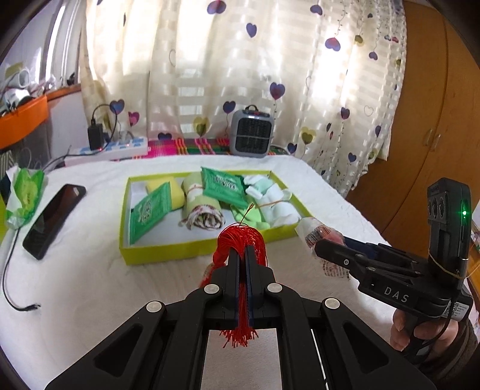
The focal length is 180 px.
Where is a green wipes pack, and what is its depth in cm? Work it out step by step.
Pixel: (220, 186)
Edge pixels: (202, 178), (245, 194)
Span in the image = √((245 − 202)² + (194 − 178)²) = 46 px
Actual span ≈ 7.3 cm
Distance = focal length × actual span ÷ span in the image = 180 × 7.3 ÷ 46 = 28.6 cm
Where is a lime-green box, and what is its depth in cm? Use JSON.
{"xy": [175, 245], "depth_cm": 18.9}
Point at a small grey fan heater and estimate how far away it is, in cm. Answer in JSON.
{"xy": [252, 126], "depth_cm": 46.4}
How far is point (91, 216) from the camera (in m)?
0.226
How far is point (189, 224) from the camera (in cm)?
23.4
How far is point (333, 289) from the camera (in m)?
0.215
